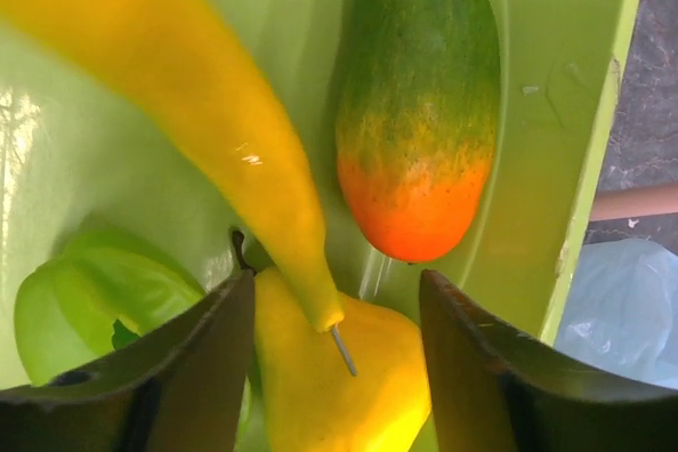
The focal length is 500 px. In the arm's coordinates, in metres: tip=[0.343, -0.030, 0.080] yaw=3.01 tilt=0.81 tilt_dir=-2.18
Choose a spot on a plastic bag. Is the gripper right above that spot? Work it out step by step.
Plastic bag: at (656, 325)
Spot straight below the gripper: (301, 260)
Offset right in the image: about 0.152 m
Offset up in the image: about -0.039 m
Image right, in the arm's axes = (cos(yaw), sin(yaw)) = (cos(3.01), sin(3.01)) = (-0.991, 0.131)
Image up, in the arm's axes = (-sin(yaw), cos(yaw)) = (-0.131, -0.991)
Move = offset right * image right + offset up * image up = 0.152 * (-0.991, 0.131) + (-0.039) * (-0.131, -0.991) = (-0.146, 0.059) m
New position = tip + move = (0.343, -0.030) + (-0.146, 0.059) = (0.197, 0.029) m
Distance to move = sqrt((-0.146)^2 + 0.059^2) = 0.157 m
Lined up (within 0.02 m)? 0.157 >= 0.02, so no
